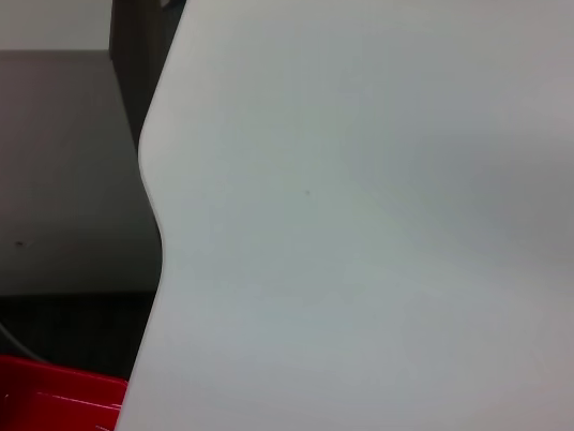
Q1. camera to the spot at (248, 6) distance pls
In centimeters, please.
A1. 29.5

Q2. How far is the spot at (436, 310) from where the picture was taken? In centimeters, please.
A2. 22.7

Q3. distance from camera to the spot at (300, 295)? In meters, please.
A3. 0.229

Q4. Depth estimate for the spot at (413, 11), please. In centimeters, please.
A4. 29.7

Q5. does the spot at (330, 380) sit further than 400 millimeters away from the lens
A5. No.

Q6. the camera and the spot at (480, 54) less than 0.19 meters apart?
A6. No.

